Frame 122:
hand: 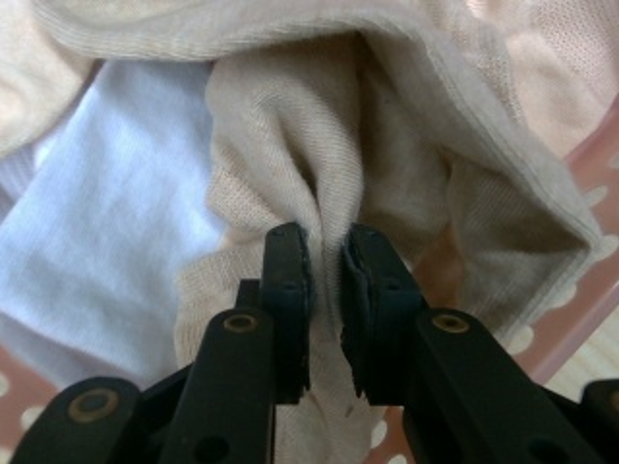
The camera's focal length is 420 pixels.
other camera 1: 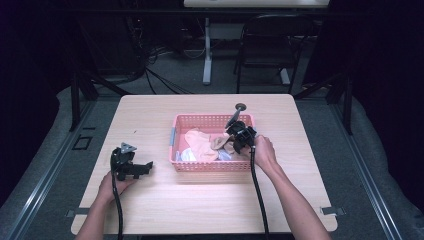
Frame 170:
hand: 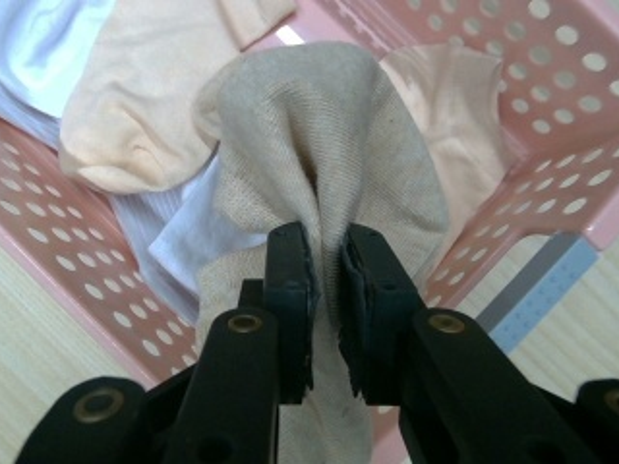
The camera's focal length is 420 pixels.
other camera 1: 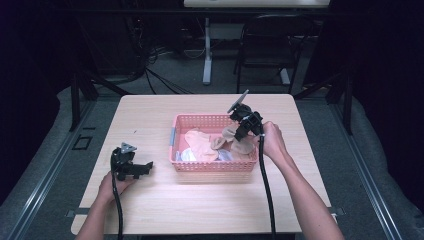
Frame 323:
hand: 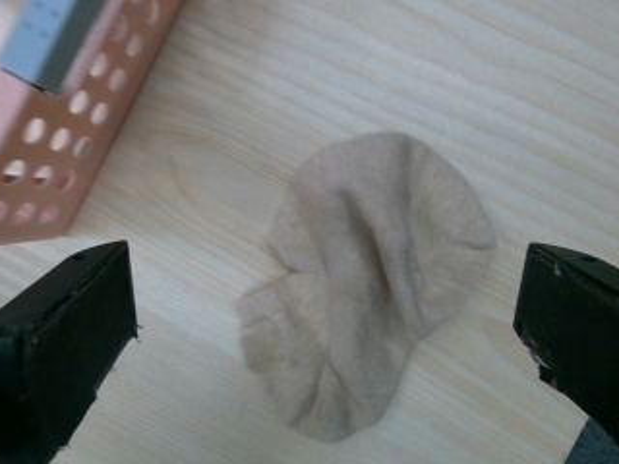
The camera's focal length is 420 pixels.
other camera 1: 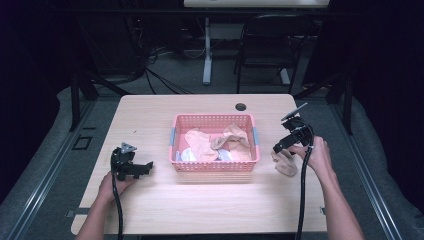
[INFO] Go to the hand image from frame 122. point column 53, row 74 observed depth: 9.7 cm
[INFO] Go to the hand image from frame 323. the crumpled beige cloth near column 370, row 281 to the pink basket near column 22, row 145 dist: 13.8 cm
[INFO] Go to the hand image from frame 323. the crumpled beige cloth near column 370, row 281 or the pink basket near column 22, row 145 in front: the pink basket
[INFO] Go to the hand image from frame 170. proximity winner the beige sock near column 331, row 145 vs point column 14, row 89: the beige sock near column 331, row 145
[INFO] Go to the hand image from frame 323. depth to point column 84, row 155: 16.4 cm
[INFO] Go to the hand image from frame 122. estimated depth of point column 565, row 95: 13.1 cm
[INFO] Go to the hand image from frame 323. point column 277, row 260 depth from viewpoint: 18.4 cm
